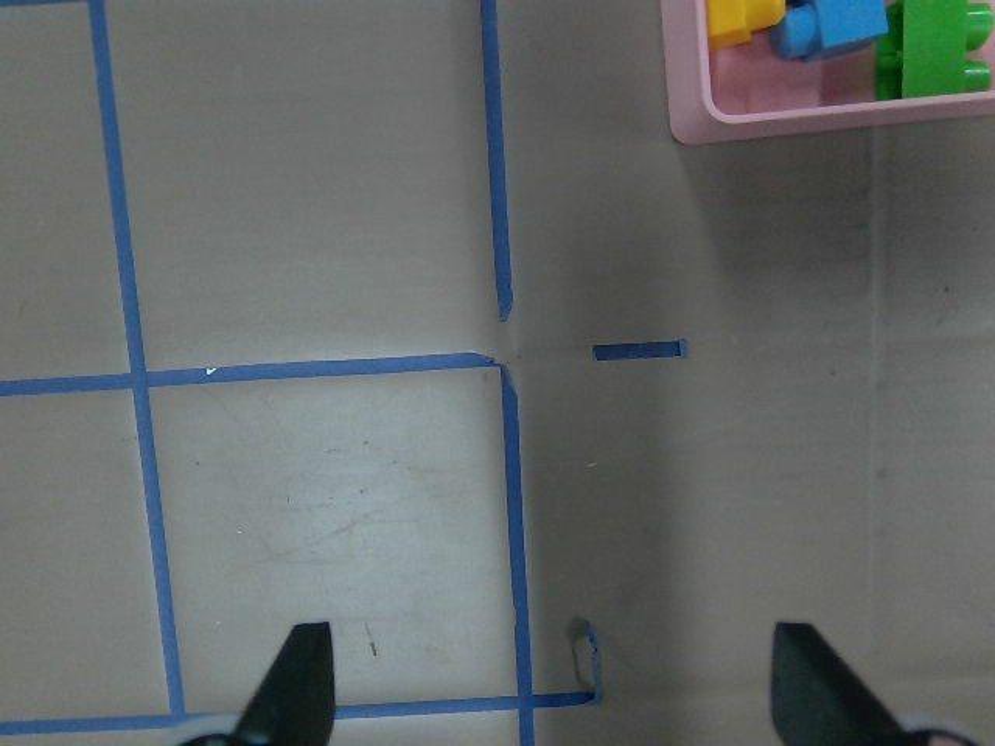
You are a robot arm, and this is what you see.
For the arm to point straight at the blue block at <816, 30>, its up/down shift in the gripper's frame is 23 centimetres up.
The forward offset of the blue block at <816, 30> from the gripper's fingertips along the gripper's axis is 28 centimetres.
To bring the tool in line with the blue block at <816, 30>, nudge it right.
